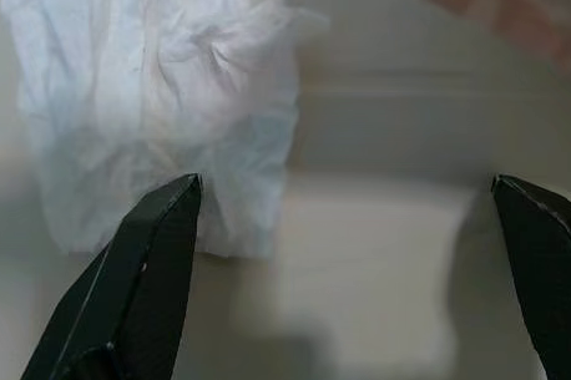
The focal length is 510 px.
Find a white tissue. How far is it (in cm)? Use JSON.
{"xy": [160, 79], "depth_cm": 11.4}
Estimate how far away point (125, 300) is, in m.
0.070
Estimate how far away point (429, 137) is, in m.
0.113
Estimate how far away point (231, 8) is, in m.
0.121
